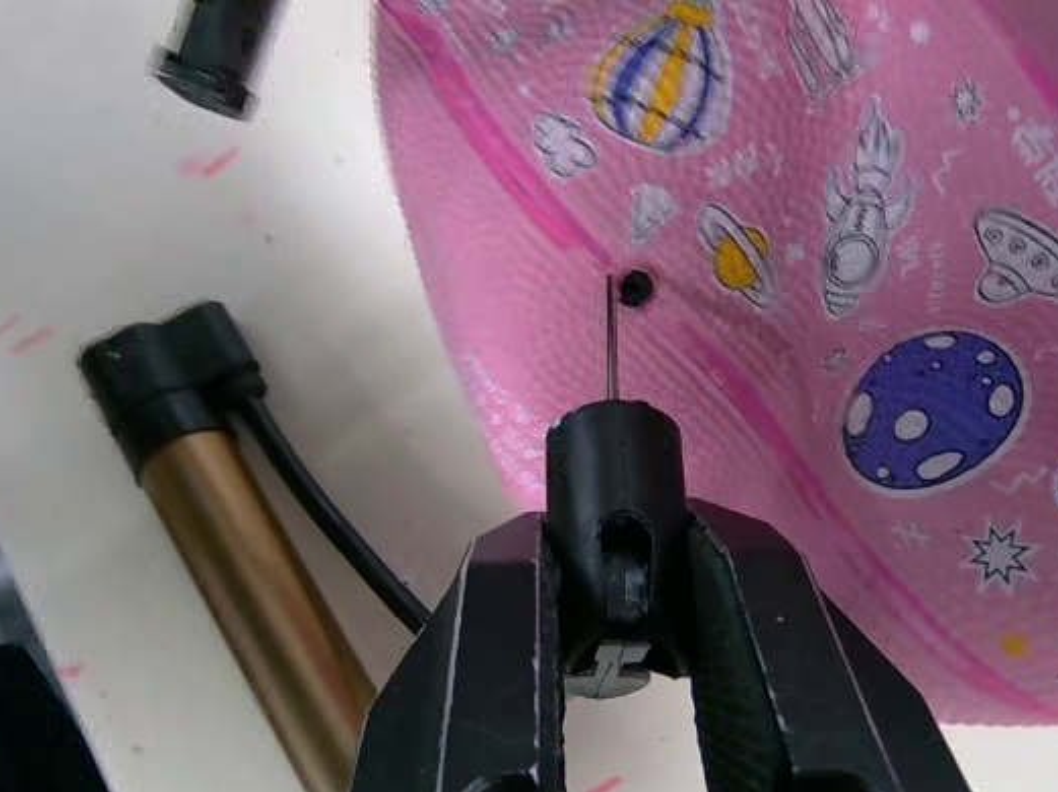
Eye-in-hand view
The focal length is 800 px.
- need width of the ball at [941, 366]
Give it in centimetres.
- roughly 2.5 centimetres
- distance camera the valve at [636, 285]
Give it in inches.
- I'd say 5.1 inches.
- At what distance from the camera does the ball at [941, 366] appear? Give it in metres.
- About 0.112 metres.
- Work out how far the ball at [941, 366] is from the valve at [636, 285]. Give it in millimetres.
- Around 47 millimetres.
